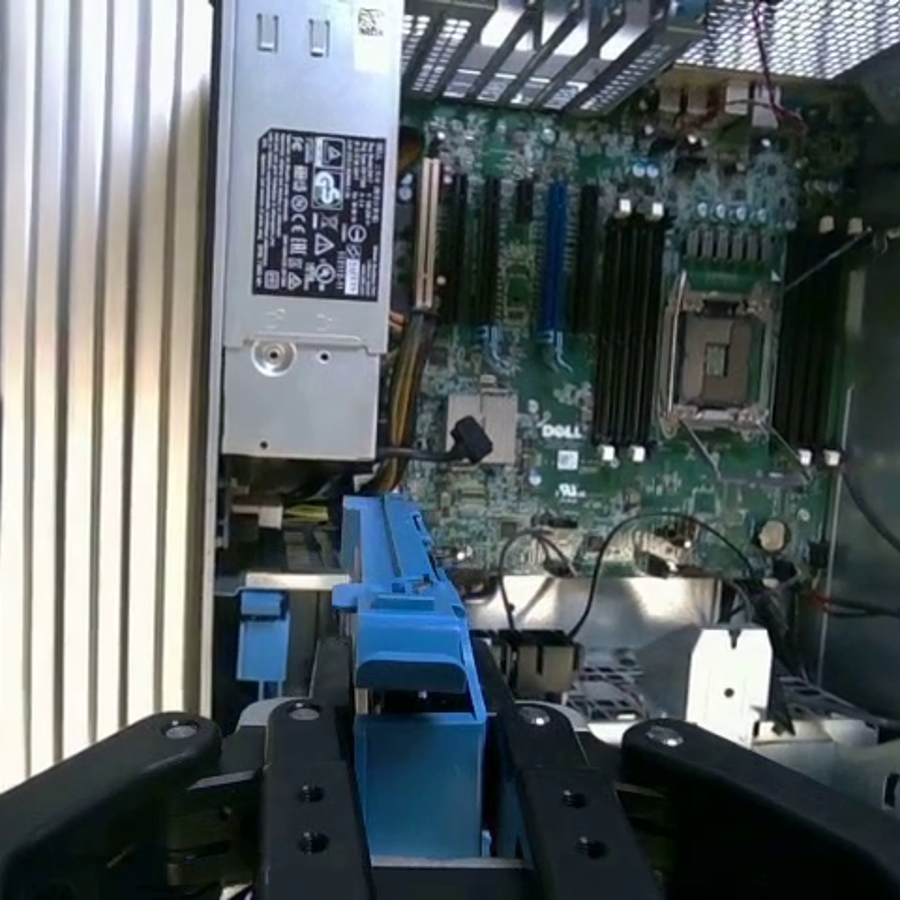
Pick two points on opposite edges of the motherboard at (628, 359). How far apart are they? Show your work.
Real size ≈ 25.4 cm
Edges: (628, 517), (630, 114)
Size in the image = √((630 − 628)² + (517 − 114)²) = 403 px
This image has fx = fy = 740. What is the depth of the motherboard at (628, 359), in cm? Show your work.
Depth = focal length × real size ÷ size in the image = 740 × 25.4 ÷ 403 = 46.6 cm
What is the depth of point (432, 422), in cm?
45.9
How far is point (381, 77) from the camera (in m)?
0.291
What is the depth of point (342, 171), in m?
0.293
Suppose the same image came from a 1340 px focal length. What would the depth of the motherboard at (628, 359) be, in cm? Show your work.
Depth = focal length × real size ÷ size in the image = 1340 × 25.4 ÷ 403 = 84.5 cm
